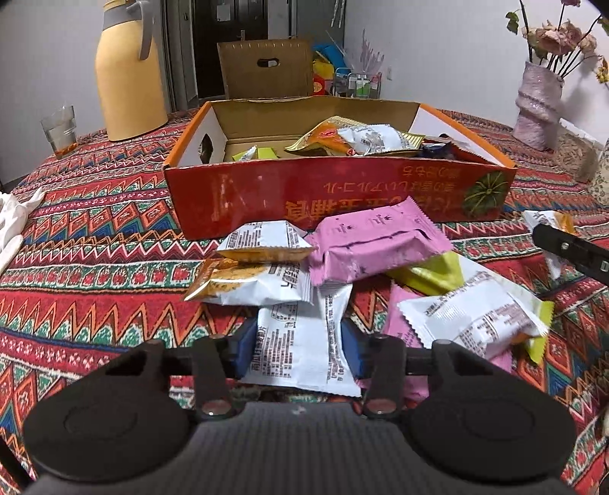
Along the camera's viewing axis, the red box at (339, 190) is 21.3 cm out.
From where the picture was taken, the counter at (95, 267) is about 20.4 cm away.
The white snack packet at (301, 343) and the pink packet at (373, 244) differ in depth, and the closer of them is the white snack packet.
In camera coordinates, the surface at (102, 92) has a depth of 39.2 cm.
As far as I can tell, the surface at (346, 370) is 13.4 cm from the camera.
Between the surface at (429, 233) and the surface at (326, 345), the one lying at greater depth is the surface at (429, 233).
The distance of the surface at (207, 40) from the red box at (339, 190) is about 487.5 cm.
The Euclidean distance from the white snack packet at (301, 343) to the pink packet at (373, 244) measures 7.8 cm.
